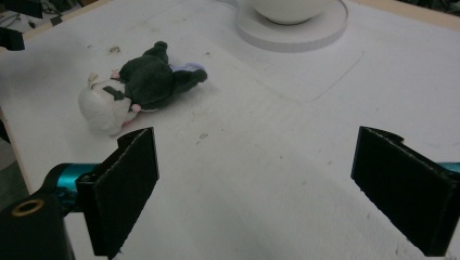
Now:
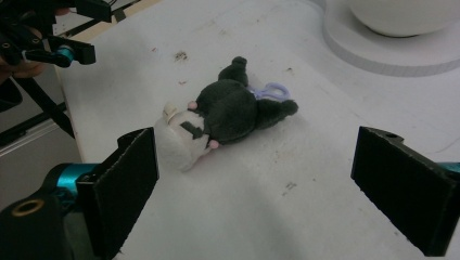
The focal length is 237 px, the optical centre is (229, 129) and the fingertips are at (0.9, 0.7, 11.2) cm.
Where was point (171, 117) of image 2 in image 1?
[94, 83]
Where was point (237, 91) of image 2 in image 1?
[153, 62]
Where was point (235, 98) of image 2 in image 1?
[151, 66]
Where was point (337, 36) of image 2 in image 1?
[245, 26]
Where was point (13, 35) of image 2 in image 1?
out of view
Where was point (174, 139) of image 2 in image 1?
[96, 100]
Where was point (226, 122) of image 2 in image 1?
[144, 86]
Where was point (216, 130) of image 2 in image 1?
[136, 94]
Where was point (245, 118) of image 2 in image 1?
[161, 83]
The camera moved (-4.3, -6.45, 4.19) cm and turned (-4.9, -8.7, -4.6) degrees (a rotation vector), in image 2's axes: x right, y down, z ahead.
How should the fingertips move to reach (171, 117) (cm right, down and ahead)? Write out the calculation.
Same point in image 1: (94, 83)
Lens distortion: small
Without the rotation = (94, 83) rotated by (4.9, 8.7, 4.6) degrees = (140, 57)
Parallax in y = 57 - 117 = -60 px
Pixels from centre = 57 - 129 = -72 px
Depth = (focal length * move down - pixels from centre * move ahead) / parallax = (237 * (-6.45) - (-72) * 4.19) / (-60) = (-1528.65 - (-301.68)) / (-60) = -1226.97 / (-60) = 20.4 cm
Right of the camera = (x - centre x) * depth / focal length = (171 - 229) * 20.4 / 237 = -5.0 cm
Down from the camera = (y - centre y) * depth / focal length = (117 - 129) * 20.4 / 237 = -1.0 cm
From the fingertips = (right, down, depth) - fingertips = (-5.0, -1.0, 20.4) - (0.9, 0.7, 11.2) = (-5.9, -1.7, 9.2) cm
Would the fingertips close on that exact spot? no
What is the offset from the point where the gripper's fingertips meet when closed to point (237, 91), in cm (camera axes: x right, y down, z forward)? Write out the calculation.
Same point in image 1: (153, 62)
Lens distortion: small
Without the rotation = (153, 62) rotated by (4.9, 8.7, 4.6) degrees = (196, 38)
Parallax in y = 38 - 91 = -53 px
Pixels from centre = 38 - 129 = -91 px
Depth = (focal length * move down - pixels from centre * move ahead) / parallax = (237 * (-6.45) - (-91) * 4.19) / (-53) = (-1528.65 - (-381.29)) / (-53) = -1147.36 / (-53) = 21.6 cm
Right of the camera = (x - centre x) * depth / focal length = (237 - 229) * 21.6 / 237 = 0.7 cm
Down from the camera = (y - centre y) * depth / focal length = (91 - 129) * 21.6 / 237 = -3.5 cm
From the fingertips = (right, down, depth) - fingertips = (0.7, -3.5, 21.6) - (0.9, 0.7, 11.2) = (-0.2, -4.2, 10.4) cm
Would the fingertips close on that exact spot? no
